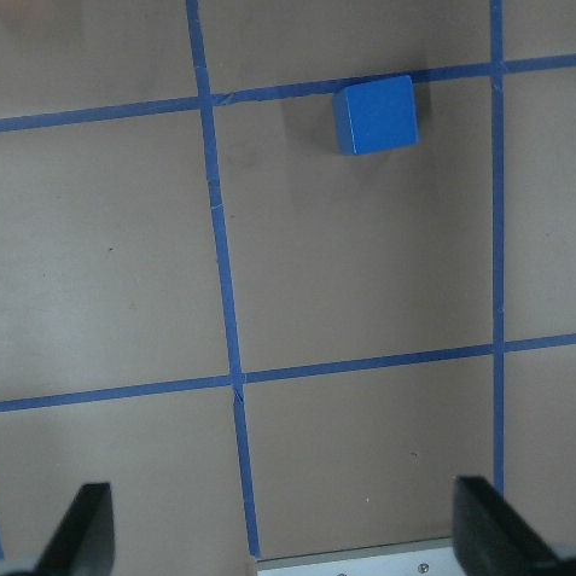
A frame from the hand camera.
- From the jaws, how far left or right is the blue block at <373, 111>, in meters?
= right by 0.086
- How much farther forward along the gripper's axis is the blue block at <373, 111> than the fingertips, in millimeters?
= 269
